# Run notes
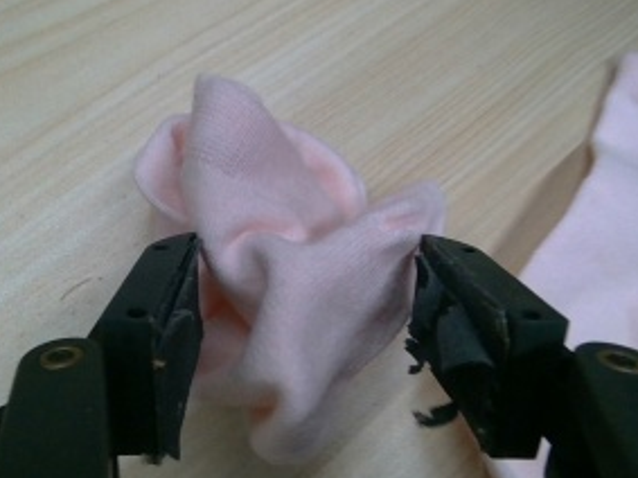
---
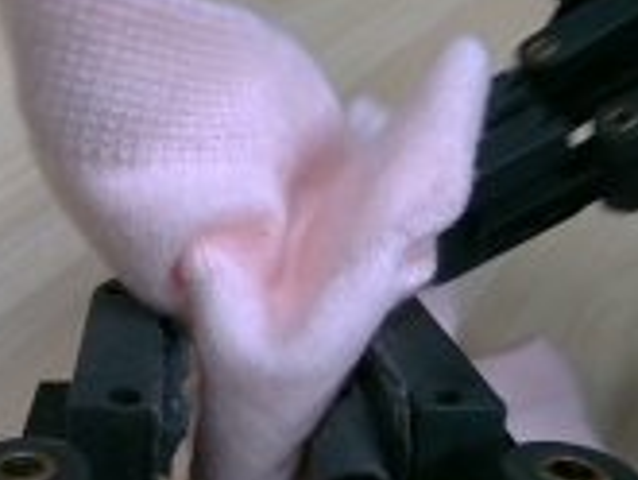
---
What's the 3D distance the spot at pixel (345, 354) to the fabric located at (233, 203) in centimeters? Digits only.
2.1
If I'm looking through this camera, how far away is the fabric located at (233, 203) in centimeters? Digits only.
9.4
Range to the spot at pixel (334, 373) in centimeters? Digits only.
8.9
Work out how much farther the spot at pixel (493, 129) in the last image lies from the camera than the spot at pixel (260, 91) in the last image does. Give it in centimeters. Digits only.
6.9
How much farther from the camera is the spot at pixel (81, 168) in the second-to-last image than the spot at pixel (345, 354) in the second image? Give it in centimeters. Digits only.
4.7
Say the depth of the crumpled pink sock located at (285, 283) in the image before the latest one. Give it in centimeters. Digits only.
8.5
